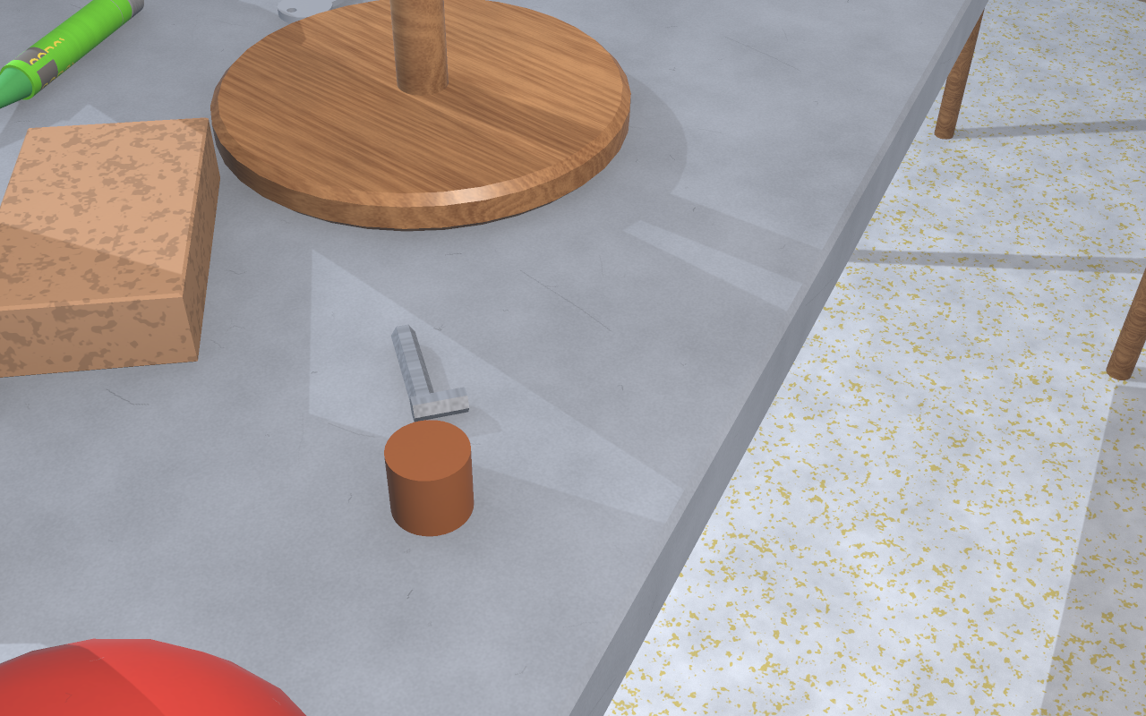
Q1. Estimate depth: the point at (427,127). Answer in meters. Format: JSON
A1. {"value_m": 0.407}

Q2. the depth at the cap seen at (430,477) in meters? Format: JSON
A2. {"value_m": 0.281}

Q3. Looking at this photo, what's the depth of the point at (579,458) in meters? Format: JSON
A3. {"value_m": 0.313}

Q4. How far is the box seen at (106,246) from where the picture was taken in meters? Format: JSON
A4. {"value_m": 0.338}

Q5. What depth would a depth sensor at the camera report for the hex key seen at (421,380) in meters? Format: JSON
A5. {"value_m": 0.325}

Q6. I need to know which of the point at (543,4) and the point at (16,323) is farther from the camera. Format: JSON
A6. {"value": "point at (543,4)"}

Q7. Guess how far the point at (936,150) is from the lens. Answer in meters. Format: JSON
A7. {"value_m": 1.804}

